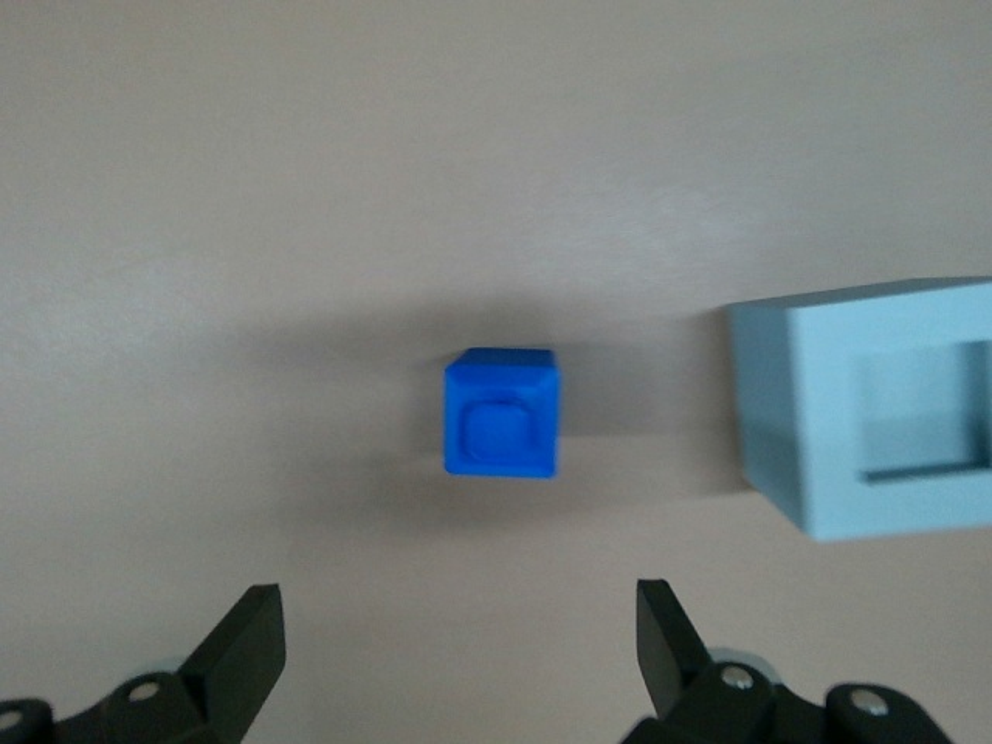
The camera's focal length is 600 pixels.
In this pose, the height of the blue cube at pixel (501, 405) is 7 centimeters.
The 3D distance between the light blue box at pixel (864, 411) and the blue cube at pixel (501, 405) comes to 14 centimeters.
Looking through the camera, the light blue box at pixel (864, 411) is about 23 centimeters away.
